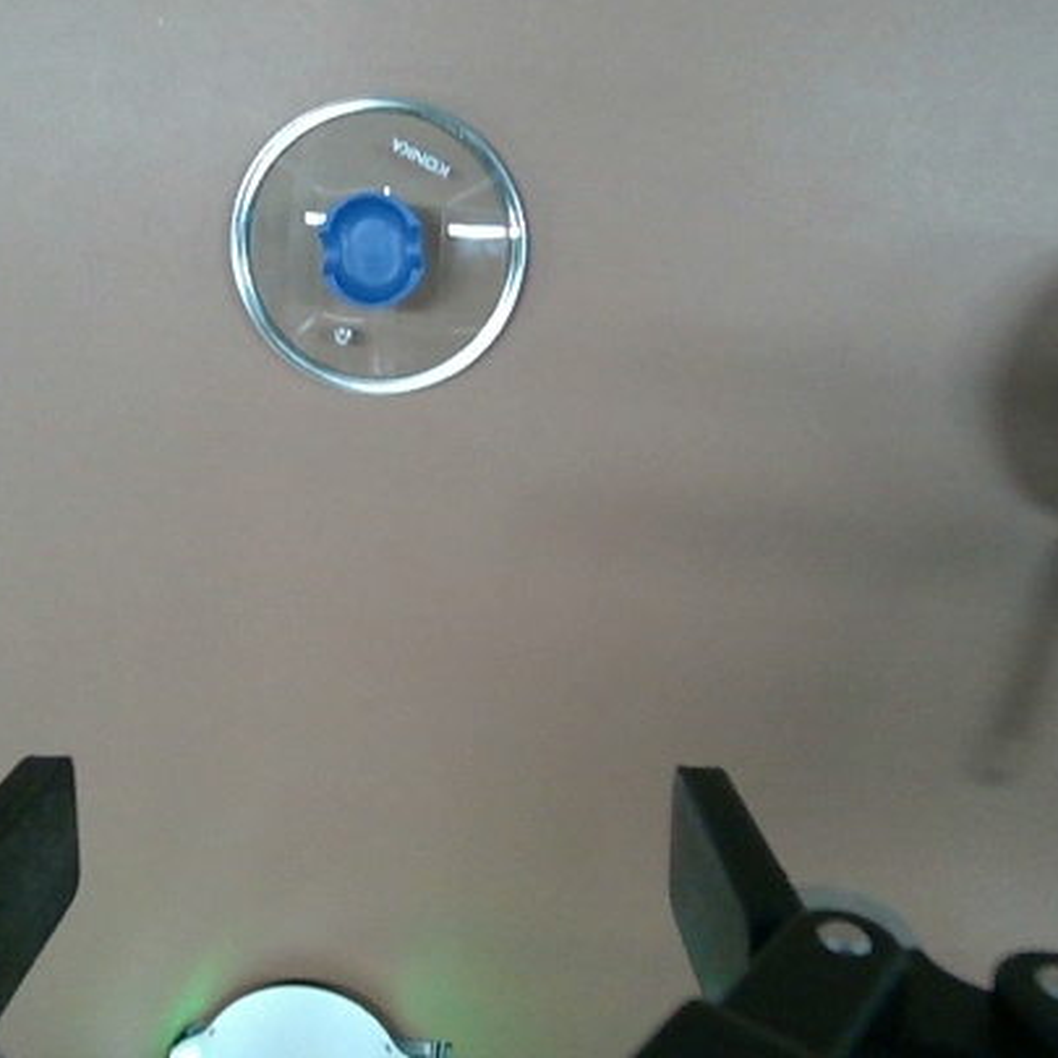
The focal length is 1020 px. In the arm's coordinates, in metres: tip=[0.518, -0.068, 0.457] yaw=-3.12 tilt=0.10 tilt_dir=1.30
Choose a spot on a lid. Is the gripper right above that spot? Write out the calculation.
Lid: pixel (377, 249)
Spot straight below the gripper: (445, 402)
Gap right in the image: about -0.032 m
Gap up in the image: about 0.093 m
Image right, in the arm's axes = (cos(yaw), sin(yaw)) = (cos(-3.12), sin(-3.12)) = (-1.000, -0.022)
Image up, in the arm's axes = (-sin(yaw), cos(yaw)) = (0.022, -1.000)
Move = gap right * image right + gap up * image up = -0.032 * (-1.000, -0.022) + 0.093 * (0.022, -1.000) = (0.034, -0.092) m
Target = tip + move = (0.518, -0.068) + (0.034, -0.092) = (0.552, -0.160) m
Length of the move = sqrt(0.034^2 + (-0.092)^2) = 0.098 m
Lined up (within 0.02 m)? 0.098 >= 0.02, so no
